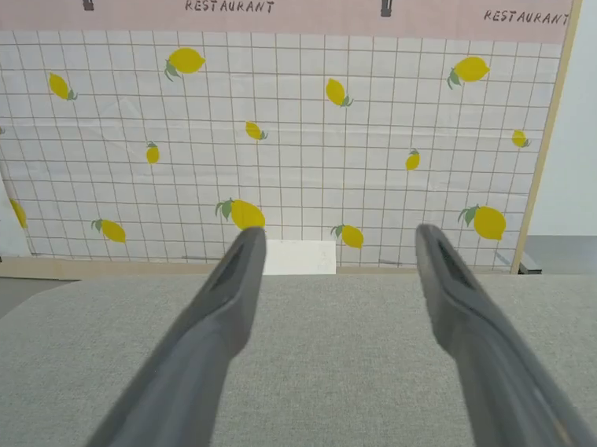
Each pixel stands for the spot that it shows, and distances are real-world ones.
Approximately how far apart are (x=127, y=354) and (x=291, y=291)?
161 mm

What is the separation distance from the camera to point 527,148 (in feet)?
2.648

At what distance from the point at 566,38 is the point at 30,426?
0.992m

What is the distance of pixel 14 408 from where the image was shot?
29.2 cm

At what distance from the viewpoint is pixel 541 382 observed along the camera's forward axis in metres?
0.060

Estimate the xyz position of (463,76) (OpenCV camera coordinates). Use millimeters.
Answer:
(342, -306, 758)

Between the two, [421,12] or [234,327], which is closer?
[234,327]

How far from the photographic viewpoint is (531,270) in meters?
0.947

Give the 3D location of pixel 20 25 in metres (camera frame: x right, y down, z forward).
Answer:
(-0.560, -0.399, 0.775)

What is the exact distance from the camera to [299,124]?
0.825 m

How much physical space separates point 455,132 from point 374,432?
0.713 meters

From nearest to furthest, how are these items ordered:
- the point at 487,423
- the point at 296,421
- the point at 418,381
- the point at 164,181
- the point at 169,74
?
the point at 487,423, the point at 296,421, the point at 418,381, the point at 169,74, the point at 164,181

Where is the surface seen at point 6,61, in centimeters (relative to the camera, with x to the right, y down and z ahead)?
(-60.9, -33.9, 81.0)

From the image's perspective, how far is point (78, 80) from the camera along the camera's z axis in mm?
818

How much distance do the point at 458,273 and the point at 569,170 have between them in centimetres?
119.2

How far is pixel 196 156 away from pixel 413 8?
21.67 inches

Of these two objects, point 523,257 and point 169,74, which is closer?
point 169,74

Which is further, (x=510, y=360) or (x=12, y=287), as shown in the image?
(x=12, y=287)

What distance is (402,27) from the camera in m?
0.729

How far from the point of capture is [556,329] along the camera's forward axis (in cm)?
33.1

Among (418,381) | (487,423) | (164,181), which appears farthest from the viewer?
(164,181)

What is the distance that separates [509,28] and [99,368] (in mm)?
864

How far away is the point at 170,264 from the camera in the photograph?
3.335ft
